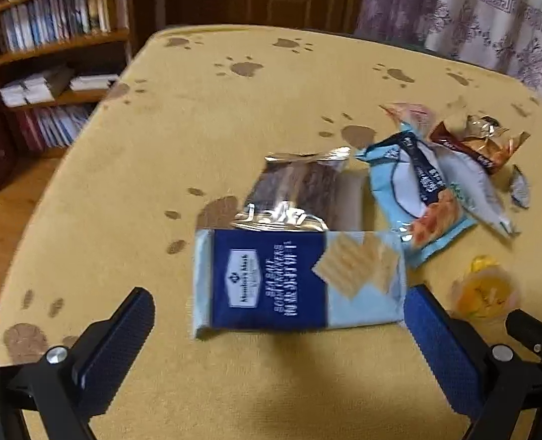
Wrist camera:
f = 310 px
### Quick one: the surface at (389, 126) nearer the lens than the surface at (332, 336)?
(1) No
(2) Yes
1

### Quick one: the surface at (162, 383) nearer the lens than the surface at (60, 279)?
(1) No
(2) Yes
2

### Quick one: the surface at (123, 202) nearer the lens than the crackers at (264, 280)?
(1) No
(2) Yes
1

